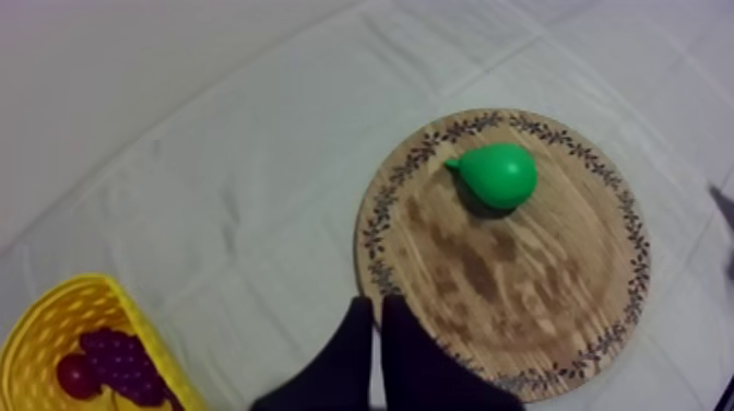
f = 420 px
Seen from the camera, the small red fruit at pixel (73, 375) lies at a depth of 33.3 cm.
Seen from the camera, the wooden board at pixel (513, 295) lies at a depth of 38.9 cm.
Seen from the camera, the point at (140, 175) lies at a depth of 48.9 cm.
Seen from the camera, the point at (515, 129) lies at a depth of 45.5 cm.
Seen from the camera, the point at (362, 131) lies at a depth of 48.3 cm.
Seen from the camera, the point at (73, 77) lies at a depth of 37.1 cm.
